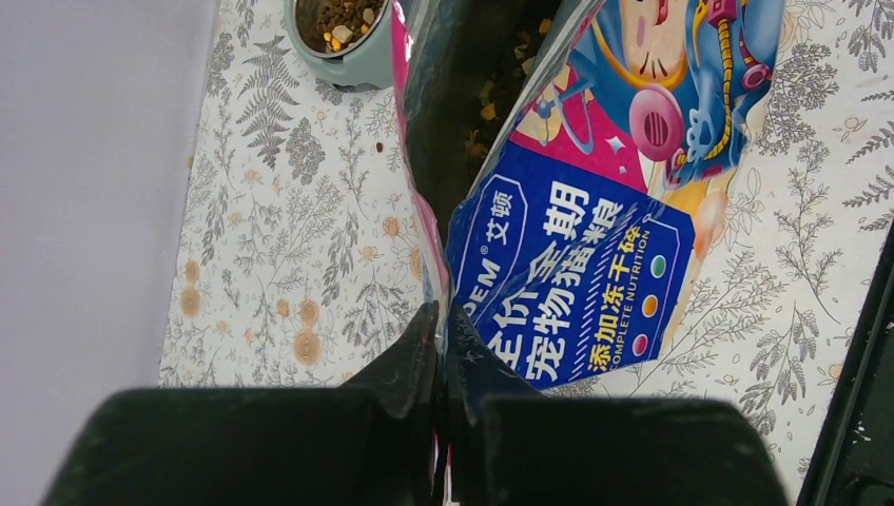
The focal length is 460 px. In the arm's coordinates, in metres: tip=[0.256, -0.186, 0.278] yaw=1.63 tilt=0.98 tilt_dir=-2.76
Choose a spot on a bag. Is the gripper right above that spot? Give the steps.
Bag: pixel (582, 234)
Where the gripper would land: (576, 289)
Gap right in the picture: about 0.038 m
Gap up in the picture: about 0.029 m
Picture right, in the arm's axes = (cos(yaw), sin(yaw)) = (cos(1.63), sin(1.63)) = (-0.059, 0.998)
Picture up, in the arm's axes = (-sin(yaw), cos(yaw)) = (-0.998, -0.059)
Move = gap right * picture right + gap up * picture up = 0.038 * (-0.059, 0.998) + 0.029 * (-0.998, -0.059) = (-0.031, 0.036) m
Target = tip + move = (0.256, -0.186) + (-0.031, 0.036) = (0.225, -0.150) m
Distance to move = sqrt((-0.031)^2 + 0.036^2) = 0.048 m
Lined up (within 0.02 m)? 0.048 >= 0.02, so no
